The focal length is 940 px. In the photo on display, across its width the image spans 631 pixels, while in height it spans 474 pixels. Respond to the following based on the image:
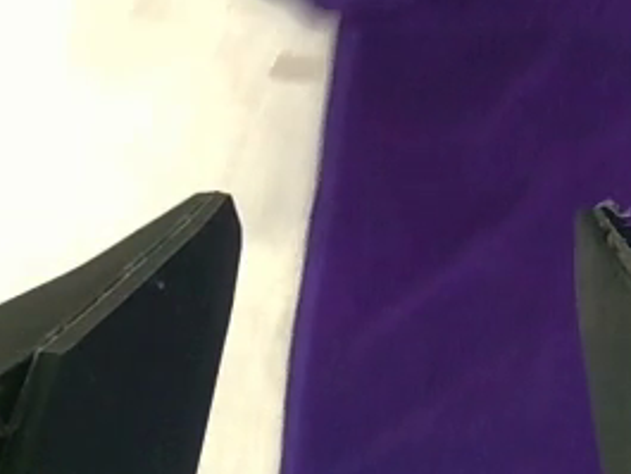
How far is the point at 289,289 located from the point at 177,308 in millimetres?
139

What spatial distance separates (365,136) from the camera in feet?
0.788

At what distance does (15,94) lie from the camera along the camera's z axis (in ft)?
0.730

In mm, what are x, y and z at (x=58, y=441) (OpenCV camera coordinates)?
(-23, 18, 90)

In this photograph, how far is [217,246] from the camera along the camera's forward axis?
0.147 metres

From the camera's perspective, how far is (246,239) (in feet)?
0.828

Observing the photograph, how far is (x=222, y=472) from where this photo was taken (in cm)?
29.4

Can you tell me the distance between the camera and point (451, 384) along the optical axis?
28.9 centimetres

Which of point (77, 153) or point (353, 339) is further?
point (353, 339)

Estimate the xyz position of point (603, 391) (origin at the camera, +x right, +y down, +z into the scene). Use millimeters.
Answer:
(38, 21, 124)

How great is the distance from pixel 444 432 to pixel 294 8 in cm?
14.6

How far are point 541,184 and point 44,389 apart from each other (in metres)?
0.192

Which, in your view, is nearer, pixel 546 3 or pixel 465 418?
pixel 546 3

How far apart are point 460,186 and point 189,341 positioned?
0.448ft

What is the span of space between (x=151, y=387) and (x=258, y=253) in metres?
0.141

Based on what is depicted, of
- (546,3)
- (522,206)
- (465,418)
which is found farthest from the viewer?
(465,418)

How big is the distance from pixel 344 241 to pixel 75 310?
158 mm

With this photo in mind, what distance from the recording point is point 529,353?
287 millimetres

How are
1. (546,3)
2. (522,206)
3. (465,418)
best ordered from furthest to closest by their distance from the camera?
(465,418)
(522,206)
(546,3)

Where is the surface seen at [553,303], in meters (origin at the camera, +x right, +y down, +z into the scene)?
(0.071, 0.020, 0.279)

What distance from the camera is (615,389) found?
0.381 ft

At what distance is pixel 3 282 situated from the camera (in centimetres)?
25.6
